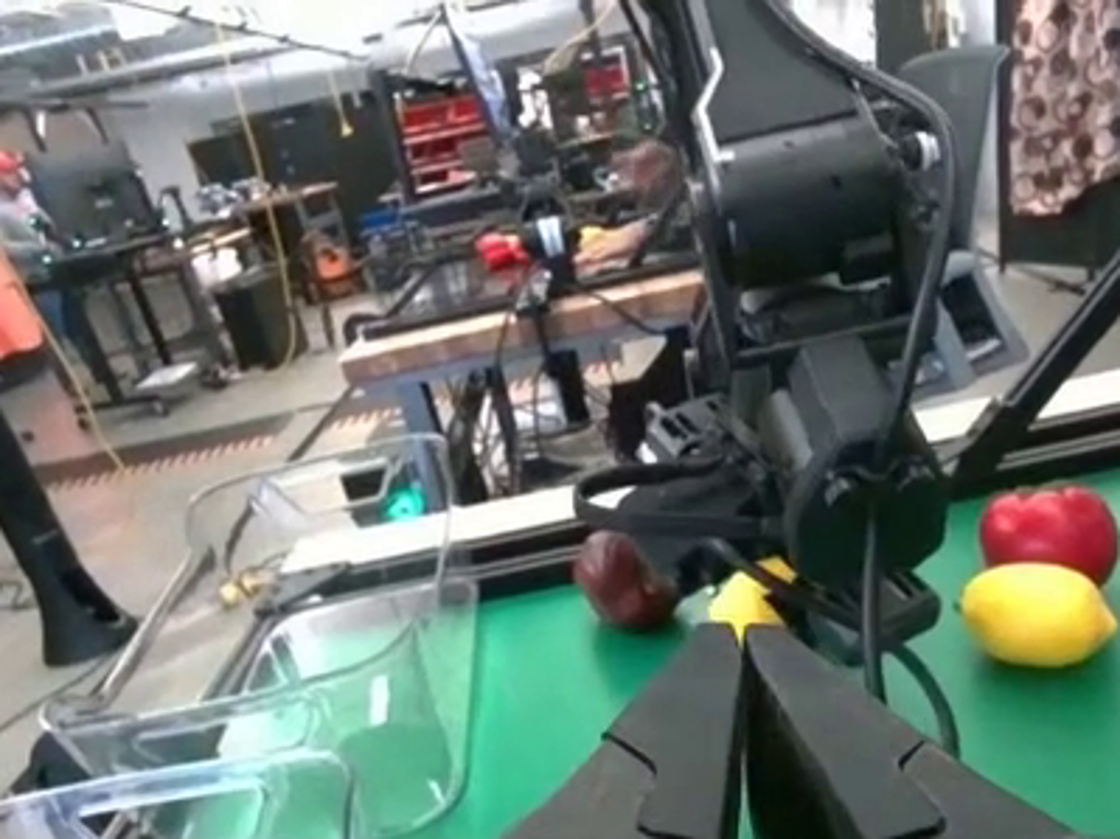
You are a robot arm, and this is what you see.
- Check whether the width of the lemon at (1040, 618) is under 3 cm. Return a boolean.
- False
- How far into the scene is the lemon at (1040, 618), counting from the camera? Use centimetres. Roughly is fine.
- Approx. 43 cm
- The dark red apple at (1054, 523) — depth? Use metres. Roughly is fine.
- Approx. 0.47 m
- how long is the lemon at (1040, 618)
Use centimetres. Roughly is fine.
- Approx. 7 cm
